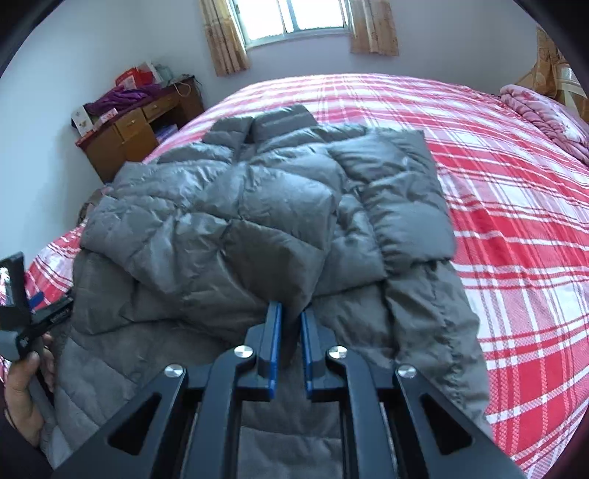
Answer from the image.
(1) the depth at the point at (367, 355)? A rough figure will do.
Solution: 111 millimeters or so.
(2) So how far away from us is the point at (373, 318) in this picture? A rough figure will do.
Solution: Estimated at 121 millimeters.
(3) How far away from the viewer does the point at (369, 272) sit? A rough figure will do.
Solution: Maybe 133 millimeters.
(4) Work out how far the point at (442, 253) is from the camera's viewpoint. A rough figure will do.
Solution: I'd estimate 123 millimeters.
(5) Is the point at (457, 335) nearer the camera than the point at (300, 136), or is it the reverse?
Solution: the point at (457, 335)
